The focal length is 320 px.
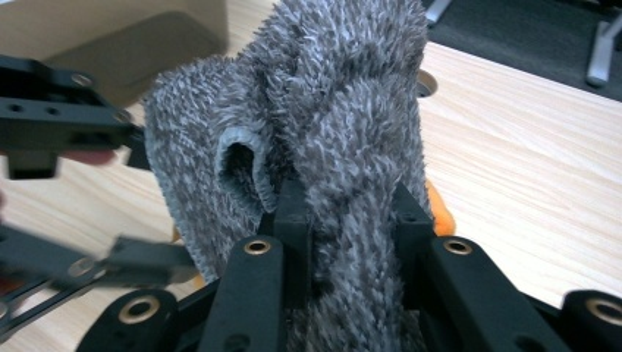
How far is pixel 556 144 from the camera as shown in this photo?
0.310m

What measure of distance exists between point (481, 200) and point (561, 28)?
75.12 inches

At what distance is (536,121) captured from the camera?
32.6 cm

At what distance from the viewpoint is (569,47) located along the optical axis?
151.7cm

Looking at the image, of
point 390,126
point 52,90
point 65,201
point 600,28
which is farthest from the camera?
point 600,28

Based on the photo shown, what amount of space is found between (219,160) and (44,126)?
3.13 inches

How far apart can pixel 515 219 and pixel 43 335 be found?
1.149 feet

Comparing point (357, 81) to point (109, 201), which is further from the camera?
point (109, 201)

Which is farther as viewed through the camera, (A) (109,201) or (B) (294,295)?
(A) (109,201)

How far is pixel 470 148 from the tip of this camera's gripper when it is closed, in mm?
239

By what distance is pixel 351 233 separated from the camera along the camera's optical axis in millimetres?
74

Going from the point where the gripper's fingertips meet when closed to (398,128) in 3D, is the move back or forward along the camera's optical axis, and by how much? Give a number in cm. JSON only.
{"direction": "back", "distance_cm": 2.3}

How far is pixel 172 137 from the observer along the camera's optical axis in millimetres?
106

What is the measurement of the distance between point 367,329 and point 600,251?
28.3 centimetres

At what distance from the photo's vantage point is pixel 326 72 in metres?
0.084

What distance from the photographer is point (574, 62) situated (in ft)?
4.772

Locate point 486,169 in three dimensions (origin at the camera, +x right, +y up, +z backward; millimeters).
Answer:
(160, 6, -289)

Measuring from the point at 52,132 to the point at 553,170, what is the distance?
36.6cm

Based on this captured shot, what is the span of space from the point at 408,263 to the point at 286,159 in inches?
1.65

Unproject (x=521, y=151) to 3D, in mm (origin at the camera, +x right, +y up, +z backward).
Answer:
(201, 23, -302)

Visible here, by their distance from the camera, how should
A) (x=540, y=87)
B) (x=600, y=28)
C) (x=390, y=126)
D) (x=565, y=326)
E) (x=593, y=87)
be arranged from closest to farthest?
(x=565, y=326) → (x=390, y=126) → (x=540, y=87) → (x=593, y=87) → (x=600, y=28)

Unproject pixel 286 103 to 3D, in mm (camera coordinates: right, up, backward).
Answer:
(-7, 20, -88)

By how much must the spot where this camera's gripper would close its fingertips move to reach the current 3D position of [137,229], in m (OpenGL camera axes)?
(-0.140, -0.034, -0.129)

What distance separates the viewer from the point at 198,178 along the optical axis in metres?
0.098

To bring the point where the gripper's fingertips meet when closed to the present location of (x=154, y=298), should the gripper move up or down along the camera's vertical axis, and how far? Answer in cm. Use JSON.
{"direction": "down", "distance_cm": 1.7}

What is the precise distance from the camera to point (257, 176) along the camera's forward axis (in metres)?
0.090

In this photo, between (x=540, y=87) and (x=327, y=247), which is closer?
(x=327, y=247)
